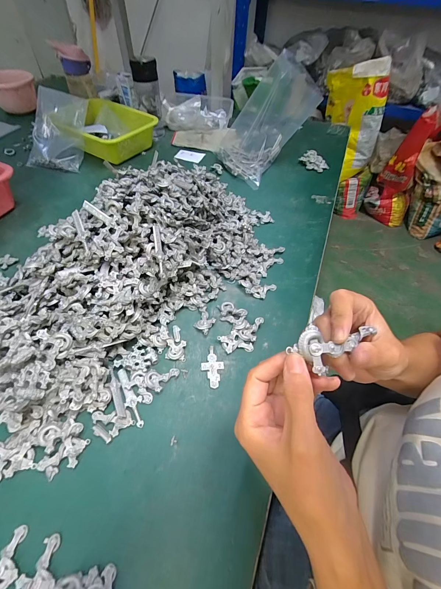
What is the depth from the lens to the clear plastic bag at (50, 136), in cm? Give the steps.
Opposite edges: (64, 92), (53, 169)
Real span across the view: about 19.5 cm
Span in pixels = sqrt((64 - 53)^2 + (169 - 92)^2) = 78 px
Focal length: about 270 px
Depth = focal length * real span / span in pixels = 270 * 19.5 / 78 = 67.5 cm
